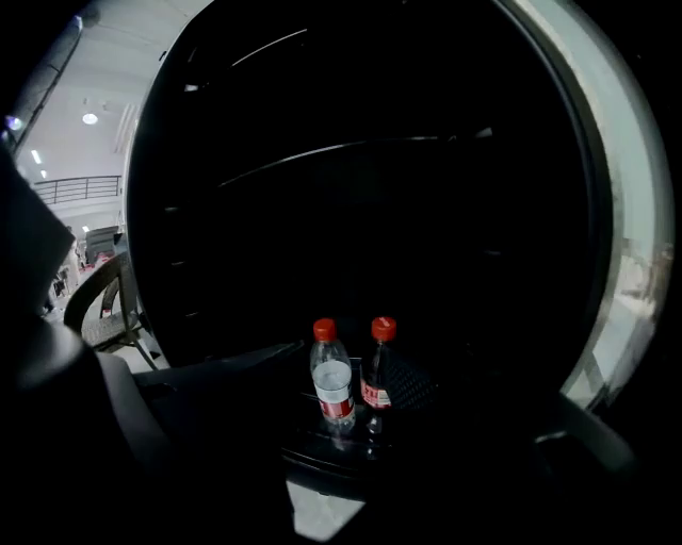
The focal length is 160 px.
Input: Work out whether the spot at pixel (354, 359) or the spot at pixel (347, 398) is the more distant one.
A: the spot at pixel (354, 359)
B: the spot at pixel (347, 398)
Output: A: the spot at pixel (354, 359)
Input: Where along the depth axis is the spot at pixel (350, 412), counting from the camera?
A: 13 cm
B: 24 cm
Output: B: 24 cm
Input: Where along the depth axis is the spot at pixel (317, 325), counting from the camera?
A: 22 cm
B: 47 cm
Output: A: 22 cm
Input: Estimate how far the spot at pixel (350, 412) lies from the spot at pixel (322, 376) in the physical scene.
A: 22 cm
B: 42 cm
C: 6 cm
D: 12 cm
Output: D: 12 cm
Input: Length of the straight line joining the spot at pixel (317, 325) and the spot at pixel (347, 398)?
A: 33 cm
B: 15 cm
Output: B: 15 cm
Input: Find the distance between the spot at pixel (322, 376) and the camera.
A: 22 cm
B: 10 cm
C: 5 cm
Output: A: 22 cm
